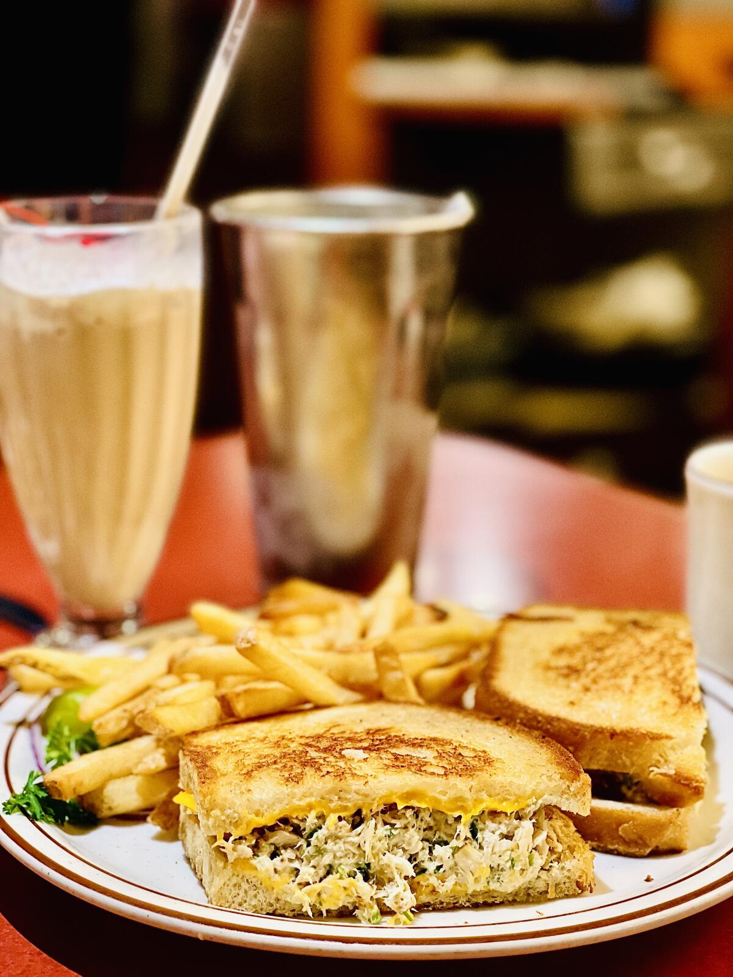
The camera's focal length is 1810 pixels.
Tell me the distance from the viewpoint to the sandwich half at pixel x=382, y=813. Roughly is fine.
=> Approximately 0.55 metres
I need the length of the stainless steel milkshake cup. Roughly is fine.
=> Approximately 0.17 metres
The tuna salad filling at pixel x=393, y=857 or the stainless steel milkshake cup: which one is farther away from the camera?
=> The stainless steel milkshake cup
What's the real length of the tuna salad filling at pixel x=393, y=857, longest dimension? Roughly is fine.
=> Approximately 0.10 metres
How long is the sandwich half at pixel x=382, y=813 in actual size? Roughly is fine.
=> Approximately 0.12 metres
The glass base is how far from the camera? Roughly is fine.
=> Approximately 0.76 metres
